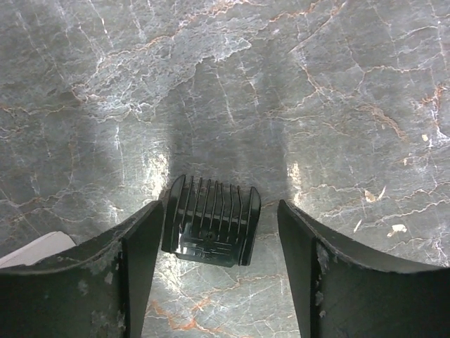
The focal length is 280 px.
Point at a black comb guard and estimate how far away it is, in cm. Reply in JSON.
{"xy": [211, 217], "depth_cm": 14.0}
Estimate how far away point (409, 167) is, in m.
0.148
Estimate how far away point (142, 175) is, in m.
0.152
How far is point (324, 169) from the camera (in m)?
0.149
